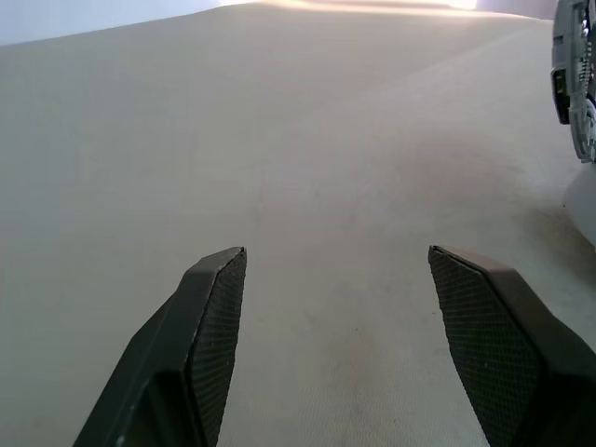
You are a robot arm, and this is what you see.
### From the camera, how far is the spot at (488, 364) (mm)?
~72 mm

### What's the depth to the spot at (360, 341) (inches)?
~5.7 in

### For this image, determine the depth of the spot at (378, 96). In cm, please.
~34.4 cm

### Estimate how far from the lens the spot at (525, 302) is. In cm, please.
~6.8 cm

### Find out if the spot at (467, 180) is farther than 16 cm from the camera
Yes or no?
yes

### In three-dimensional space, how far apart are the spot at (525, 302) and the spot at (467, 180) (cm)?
~18.5 cm

